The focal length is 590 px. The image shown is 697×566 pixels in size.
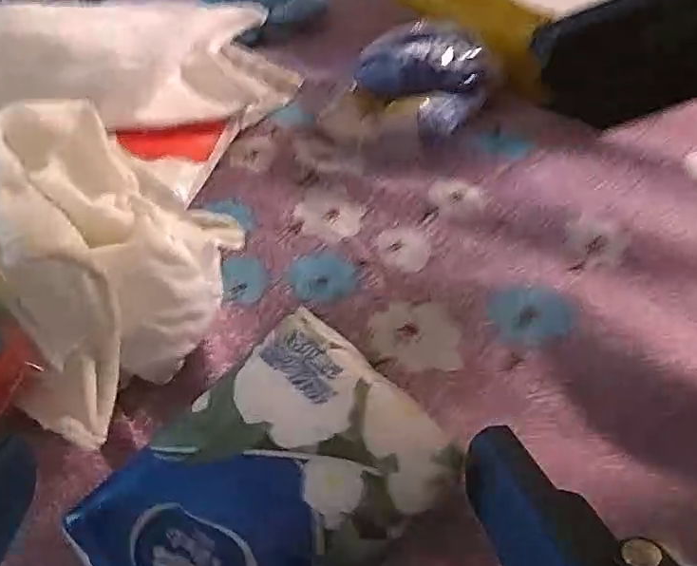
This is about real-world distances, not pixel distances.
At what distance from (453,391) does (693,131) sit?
0.18 m

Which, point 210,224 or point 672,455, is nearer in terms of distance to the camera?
point 672,455

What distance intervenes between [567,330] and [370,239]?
69 mm

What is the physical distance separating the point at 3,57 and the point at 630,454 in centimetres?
21.3

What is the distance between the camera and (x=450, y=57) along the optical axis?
0.21 metres

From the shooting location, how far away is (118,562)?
10.2 cm

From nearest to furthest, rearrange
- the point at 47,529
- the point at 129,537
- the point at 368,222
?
the point at 129,537
the point at 47,529
the point at 368,222

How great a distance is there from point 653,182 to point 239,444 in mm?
184

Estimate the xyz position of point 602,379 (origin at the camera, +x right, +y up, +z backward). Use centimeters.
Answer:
(7.4, -2.7, -15.5)

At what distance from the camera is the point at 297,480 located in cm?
11.0

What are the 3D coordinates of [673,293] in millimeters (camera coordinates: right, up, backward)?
(109, -4, -172)

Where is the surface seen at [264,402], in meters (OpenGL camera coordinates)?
(-0.017, -0.025, -0.119)

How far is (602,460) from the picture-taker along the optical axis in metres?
0.14

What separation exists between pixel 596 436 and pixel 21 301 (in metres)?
0.16

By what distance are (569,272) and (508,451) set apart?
0.300 feet

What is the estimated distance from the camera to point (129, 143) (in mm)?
155

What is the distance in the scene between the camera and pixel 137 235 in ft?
0.45

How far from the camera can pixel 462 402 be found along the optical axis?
15.2 cm

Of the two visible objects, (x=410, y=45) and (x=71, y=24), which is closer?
(x=71, y=24)

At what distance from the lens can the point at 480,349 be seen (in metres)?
0.16

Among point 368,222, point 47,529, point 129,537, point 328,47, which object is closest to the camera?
point 129,537

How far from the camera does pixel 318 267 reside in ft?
0.59

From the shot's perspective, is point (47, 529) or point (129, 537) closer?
point (129, 537)
